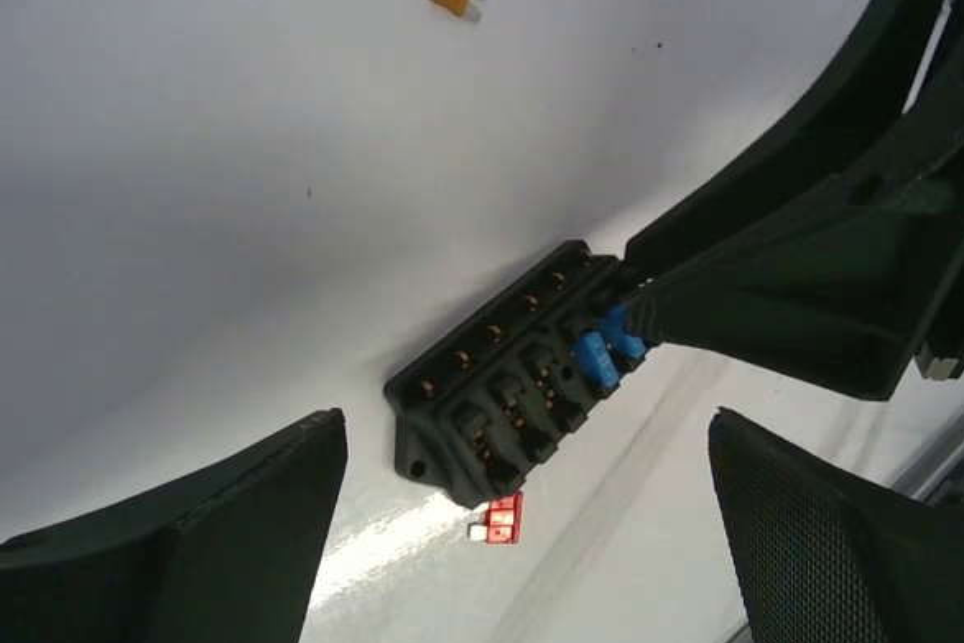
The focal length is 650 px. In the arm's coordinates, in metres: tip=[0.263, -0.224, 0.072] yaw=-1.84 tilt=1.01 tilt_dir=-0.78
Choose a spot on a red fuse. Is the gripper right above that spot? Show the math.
Red fuse: at (499, 530)
Where the gripper would land: (386, 392)
Offset right in the image ≈ 0.044 m
Offset up in the image ≈ -0.053 m
Image right, in the arm's axes = (cos(yaw), sin(yaw)) = (cos(-1.84), sin(-1.84)) = (-0.266, -0.964)
Image up, in the arm's axes = (-sin(yaw), cos(yaw)) = (0.964, -0.266)
Move = offset right × image right + offset up × image up = 0.044 × (-0.266, -0.964) + (-0.053) × (0.964, -0.266) = (-0.063, -0.028) m
Target = tip + move = (0.263, -0.224) + (-0.063, -0.028) = (0.200, -0.252) m
Length of the move = √((-0.063)² + (-0.028)²) = 0.069 m
Lined up (within 0.02 m)? 0.069 ≥ 0.02, so no
